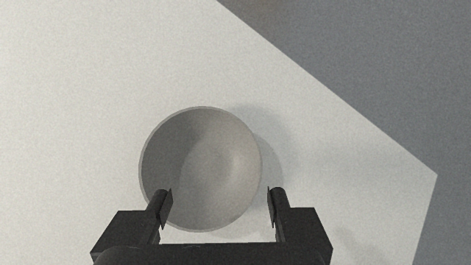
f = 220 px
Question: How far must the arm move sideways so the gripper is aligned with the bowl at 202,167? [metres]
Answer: That's 0.031 m to the left.

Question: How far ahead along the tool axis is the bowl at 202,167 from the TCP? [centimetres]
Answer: 10.7 cm forward.

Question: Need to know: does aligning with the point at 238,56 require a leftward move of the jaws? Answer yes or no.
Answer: No.

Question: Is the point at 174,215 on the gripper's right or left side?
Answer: Left, no doubt.

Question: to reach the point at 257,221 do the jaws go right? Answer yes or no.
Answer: Yes.

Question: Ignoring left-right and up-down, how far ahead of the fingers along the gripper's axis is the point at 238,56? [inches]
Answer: 8.0 in along the approach axis.

